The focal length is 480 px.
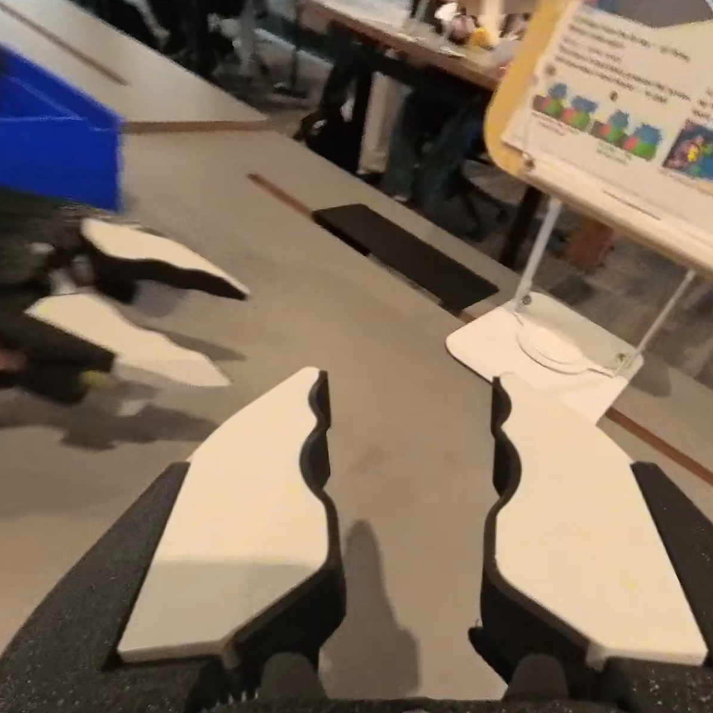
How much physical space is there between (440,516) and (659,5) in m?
0.433

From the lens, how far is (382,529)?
1.001ft

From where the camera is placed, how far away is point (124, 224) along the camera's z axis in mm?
314

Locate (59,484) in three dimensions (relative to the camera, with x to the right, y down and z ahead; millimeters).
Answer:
(-172, 78, 299)

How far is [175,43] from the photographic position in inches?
143.81

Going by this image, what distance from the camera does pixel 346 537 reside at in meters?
0.297

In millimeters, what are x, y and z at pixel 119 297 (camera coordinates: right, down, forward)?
(-146, -33, 330)

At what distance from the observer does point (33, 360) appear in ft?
0.845

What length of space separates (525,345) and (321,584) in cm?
47.6

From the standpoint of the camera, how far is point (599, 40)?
1.364 ft

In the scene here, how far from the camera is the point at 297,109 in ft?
12.133

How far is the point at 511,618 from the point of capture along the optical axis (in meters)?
0.064

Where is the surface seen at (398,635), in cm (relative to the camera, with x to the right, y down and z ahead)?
(2.4, 15.8, 25.1)

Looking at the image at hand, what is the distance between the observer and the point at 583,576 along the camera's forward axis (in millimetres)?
63

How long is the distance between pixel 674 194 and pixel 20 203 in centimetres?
44.7
